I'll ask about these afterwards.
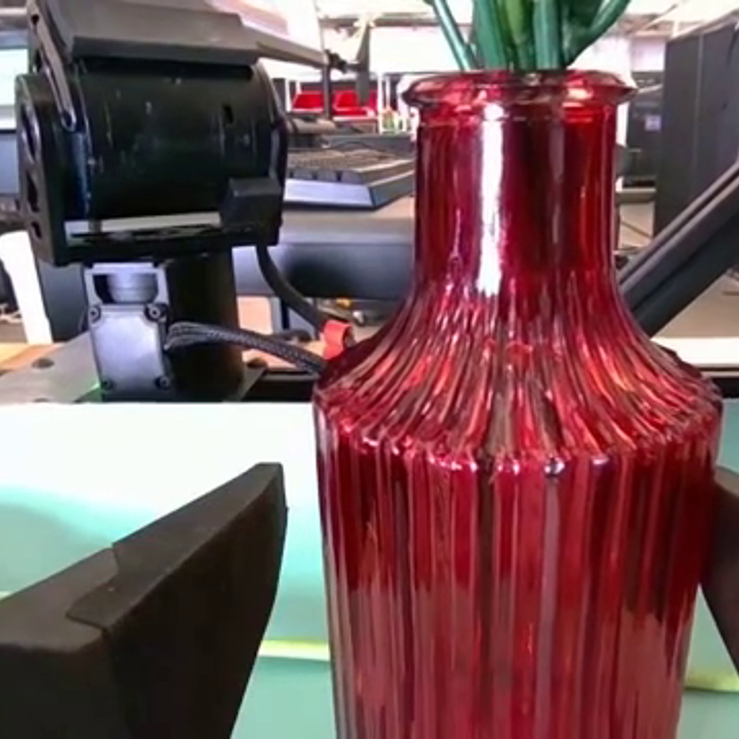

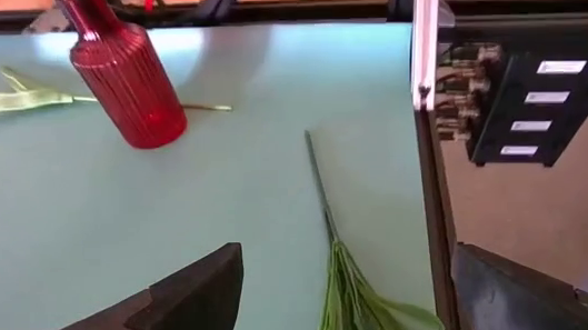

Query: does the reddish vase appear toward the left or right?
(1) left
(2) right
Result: (1)
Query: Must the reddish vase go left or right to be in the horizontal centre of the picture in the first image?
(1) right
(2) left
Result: (2)
